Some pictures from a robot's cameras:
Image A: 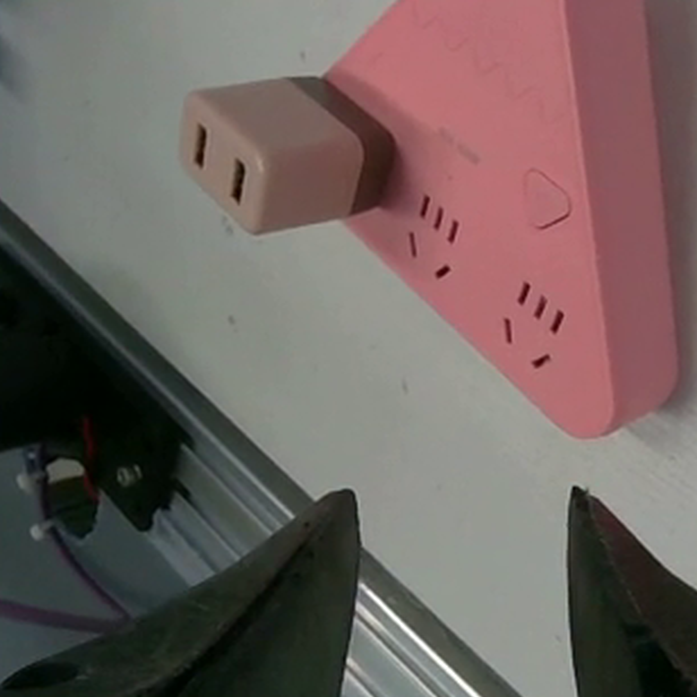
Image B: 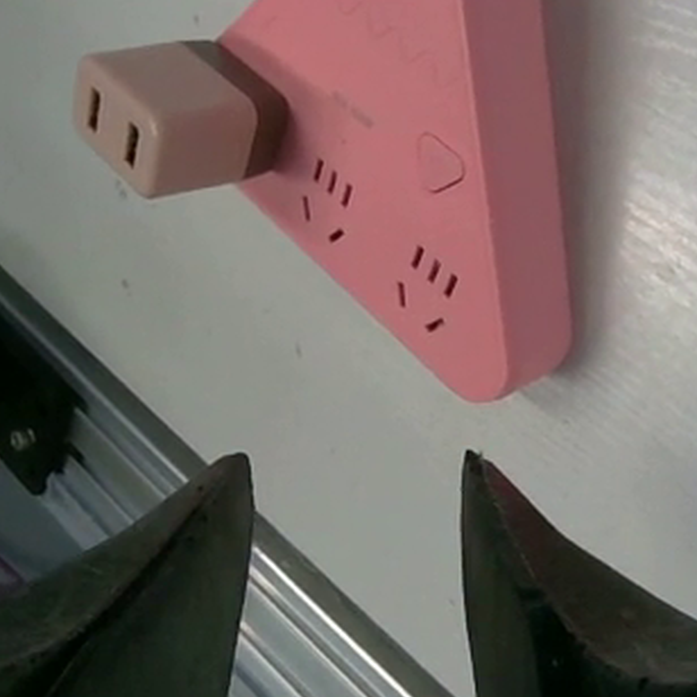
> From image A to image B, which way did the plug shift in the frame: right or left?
left
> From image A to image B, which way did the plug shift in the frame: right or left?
left
